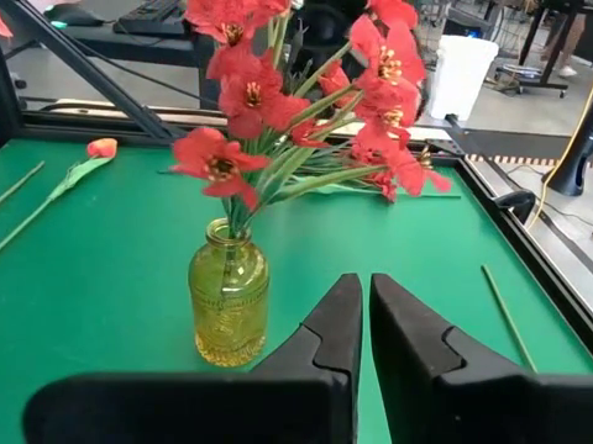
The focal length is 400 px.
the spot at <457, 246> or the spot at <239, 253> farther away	The spot at <457, 246>
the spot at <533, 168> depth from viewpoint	2.82 m
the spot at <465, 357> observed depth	0.06 m
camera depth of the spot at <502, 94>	4.29 m
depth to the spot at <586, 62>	4.66 m
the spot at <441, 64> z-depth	3.26 m
